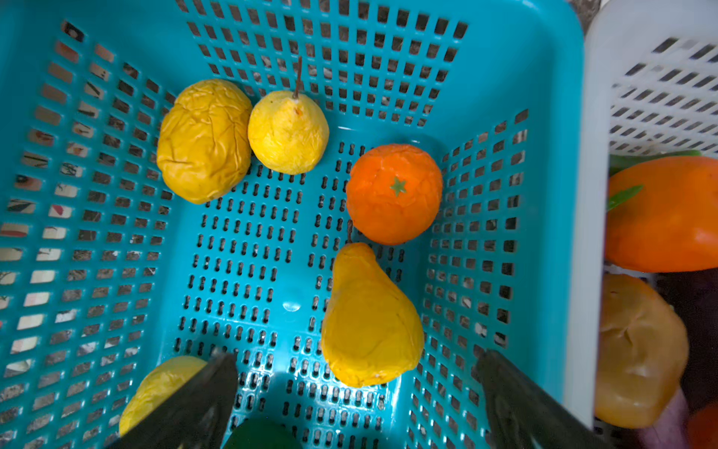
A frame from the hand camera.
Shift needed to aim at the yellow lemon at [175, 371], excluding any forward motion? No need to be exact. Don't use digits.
Left: eleven centimetres, down: six centimetres.
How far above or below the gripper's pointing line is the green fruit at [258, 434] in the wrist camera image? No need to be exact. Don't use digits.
Down: ten centimetres.
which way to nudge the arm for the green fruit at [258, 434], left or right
Left.
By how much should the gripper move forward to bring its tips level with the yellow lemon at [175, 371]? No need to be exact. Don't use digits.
Four centimetres.
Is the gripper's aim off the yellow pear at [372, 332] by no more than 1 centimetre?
No.
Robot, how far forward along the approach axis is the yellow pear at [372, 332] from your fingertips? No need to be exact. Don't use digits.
Four centimetres.
